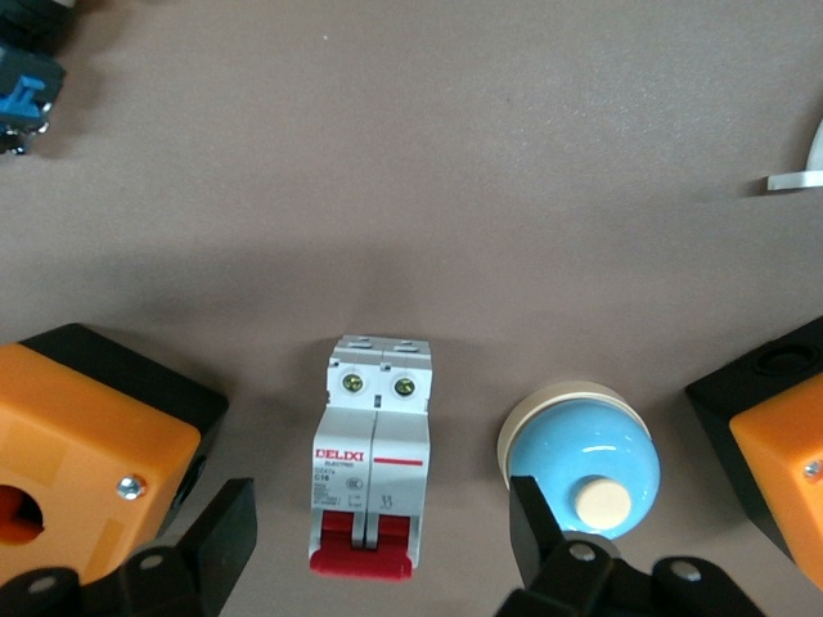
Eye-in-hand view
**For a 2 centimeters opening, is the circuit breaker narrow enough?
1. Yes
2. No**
2

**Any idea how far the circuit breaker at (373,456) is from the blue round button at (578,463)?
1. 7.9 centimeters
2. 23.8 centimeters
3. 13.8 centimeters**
1

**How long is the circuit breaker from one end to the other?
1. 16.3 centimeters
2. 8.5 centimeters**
2

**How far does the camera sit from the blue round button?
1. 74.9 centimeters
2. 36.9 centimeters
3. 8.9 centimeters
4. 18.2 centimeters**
4

